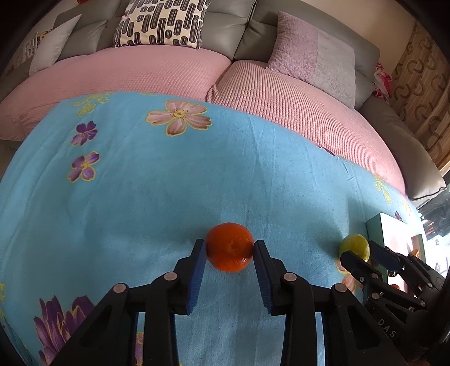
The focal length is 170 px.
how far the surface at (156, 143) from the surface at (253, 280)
about 7 inches
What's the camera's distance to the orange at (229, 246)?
about 5 inches
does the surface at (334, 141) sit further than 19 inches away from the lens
no
